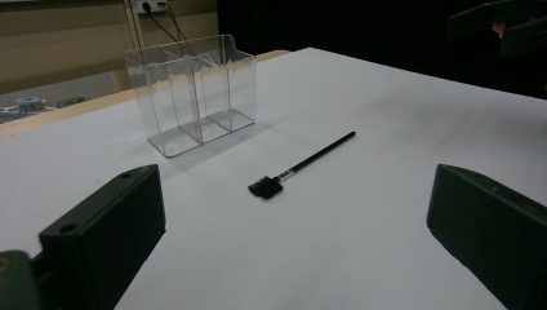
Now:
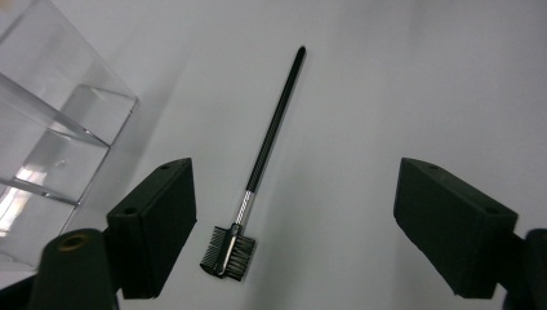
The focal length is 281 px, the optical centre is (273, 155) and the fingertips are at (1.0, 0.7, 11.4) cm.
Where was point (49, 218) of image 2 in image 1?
[185, 143]
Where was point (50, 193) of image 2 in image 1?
[191, 136]
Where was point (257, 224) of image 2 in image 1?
[289, 184]
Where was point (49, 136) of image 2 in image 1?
[206, 119]
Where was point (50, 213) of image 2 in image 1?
[187, 142]
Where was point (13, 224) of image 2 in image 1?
[170, 137]
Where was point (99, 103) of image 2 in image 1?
[235, 117]
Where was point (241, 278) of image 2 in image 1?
[267, 200]
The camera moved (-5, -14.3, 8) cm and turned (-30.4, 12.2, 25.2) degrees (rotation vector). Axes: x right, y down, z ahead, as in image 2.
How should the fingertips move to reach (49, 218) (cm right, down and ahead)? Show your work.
In image 1: (185, 143)
Lens distortion: small
Without the rotation = (185, 143) rotated by (30.4, -12.2, -25.2) degrees = (61, 38)
Parallax in y = 38 - 218 = -180 px
Pixels from centre = 38 - 155 = -117 px
Depth = (focal length · move down - pixels from centre · move ahead) / parallax = (281 · (-14.3) - (-117) · 8) / (-180) = (-4018.3 - (-936)) / (-180) = -3082.3 / (-180) = 17.1 cm
Right of the camera ≈ -13.8 cm
Down from the camera ≈ 3.9 cm
Offset = (right, down, depth) - fingertips = (-13.8, 3.9, 17.1) - (1.0, 0.7, 11.4) = (-14.8, 3.2, 5.7) cm
Would the fingertips close on that exact spot? no
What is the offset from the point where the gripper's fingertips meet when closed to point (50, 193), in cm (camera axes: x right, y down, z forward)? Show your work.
In image 1: (191, 136)
Lens distortion: small
Without the rotation = (191, 136) rotated by (30.4, -12.2, -25.2) degrees = (62, 26)
Parallax in y = 26 - 193 = -167 px
Pixels from centre = 26 - 155 = -129 px
Depth = (focal length · move down - pixels from centre · move ahead) / parallax = (281 · (-14.3) - (-129) · 8) / (-167) = (-4018.3 - (-1032)) / (-167) = -2986.3 / (-167) = 17.9 cm
Right of the camera = (x - centre x) · depth / focal length = (50 - 273) · 17.9 / 281 = -14.2 cm
Down from the camera = (y - centre y) · depth / focal length = (193 - 155) · 17.9 / 281 = 2.4 cm
Offset = (right, down, depth) - fingertips = (-14.2, 2.4, 17.9) - (1.0, 0.7, 11.4) = (-15.2, 1.7, 6.5) cm
Would the fingertips close on that exact spot? no
